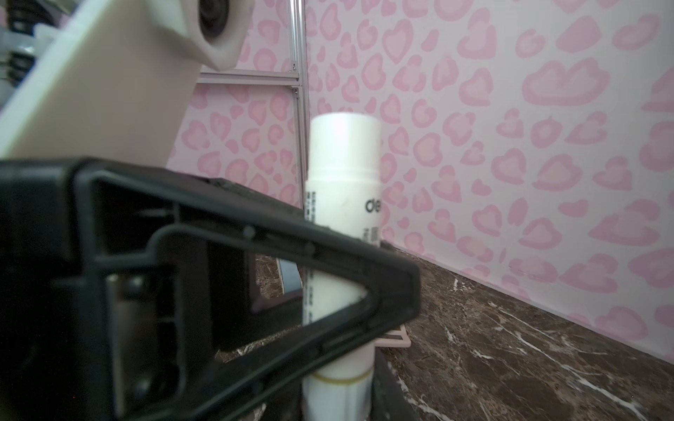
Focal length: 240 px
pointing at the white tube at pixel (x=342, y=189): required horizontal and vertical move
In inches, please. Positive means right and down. (0.1, -2.5)
